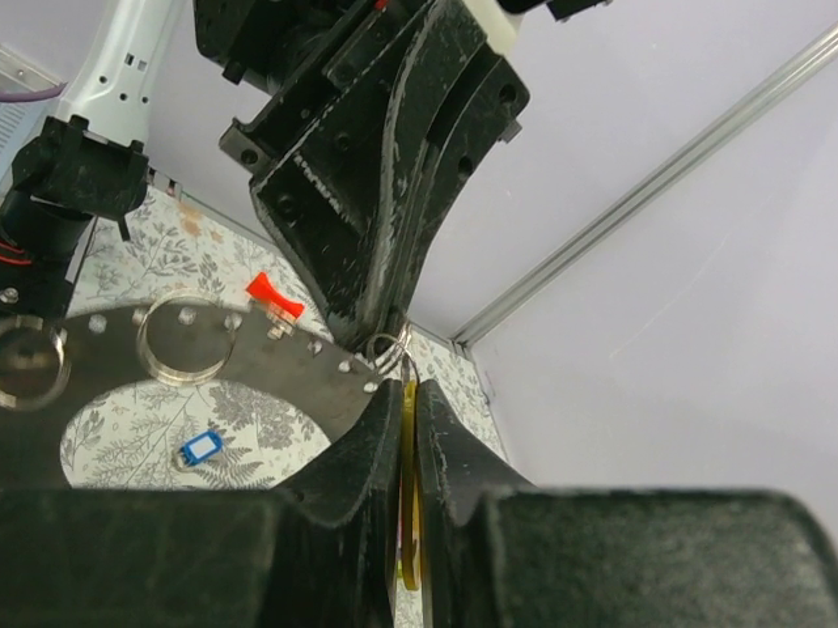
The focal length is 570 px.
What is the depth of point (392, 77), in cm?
19.6
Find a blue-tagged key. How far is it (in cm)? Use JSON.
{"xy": [200, 448], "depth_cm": 52.2}
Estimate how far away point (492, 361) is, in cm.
113.2
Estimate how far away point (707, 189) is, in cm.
92.9
